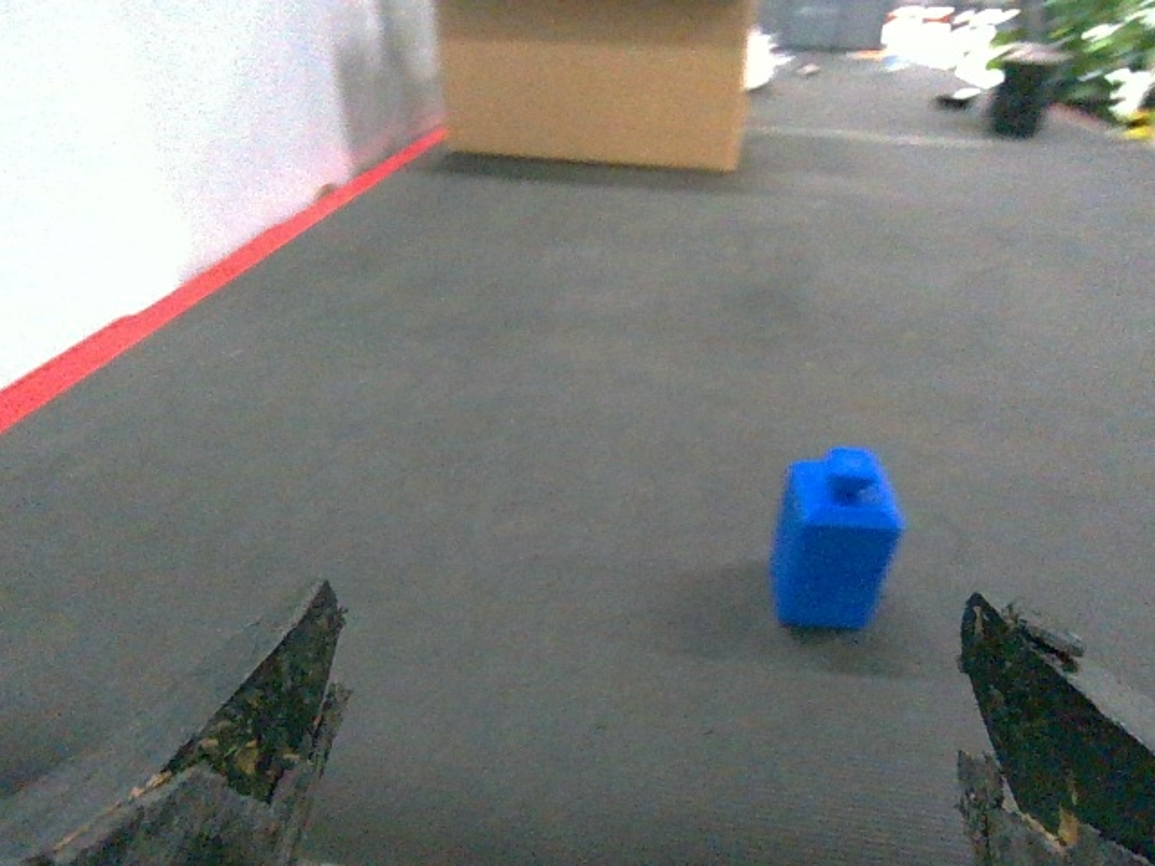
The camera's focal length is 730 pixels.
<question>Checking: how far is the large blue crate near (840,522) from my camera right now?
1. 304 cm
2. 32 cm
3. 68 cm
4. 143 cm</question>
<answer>2. 32 cm</answer>
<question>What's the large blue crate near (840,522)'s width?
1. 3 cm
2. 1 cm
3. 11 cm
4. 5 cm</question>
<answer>4. 5 cm</answer>
